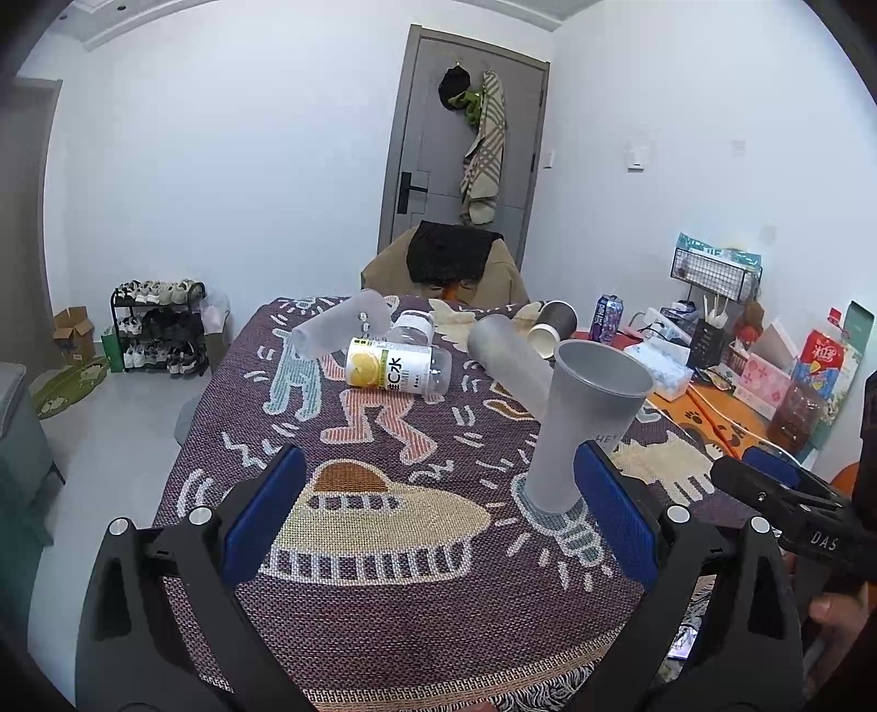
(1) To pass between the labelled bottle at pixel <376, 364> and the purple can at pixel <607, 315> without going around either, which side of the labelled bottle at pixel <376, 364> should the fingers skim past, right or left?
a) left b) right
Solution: b
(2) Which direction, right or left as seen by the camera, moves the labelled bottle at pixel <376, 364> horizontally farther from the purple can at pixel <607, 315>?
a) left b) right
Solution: a
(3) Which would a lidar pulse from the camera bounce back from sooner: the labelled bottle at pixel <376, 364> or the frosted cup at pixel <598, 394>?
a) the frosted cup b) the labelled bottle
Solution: a
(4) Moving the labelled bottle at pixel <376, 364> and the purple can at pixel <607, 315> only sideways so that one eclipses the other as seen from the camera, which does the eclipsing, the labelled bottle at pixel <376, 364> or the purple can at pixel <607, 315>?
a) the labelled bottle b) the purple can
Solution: a
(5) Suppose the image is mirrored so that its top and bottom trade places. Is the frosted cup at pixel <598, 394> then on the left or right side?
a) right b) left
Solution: a
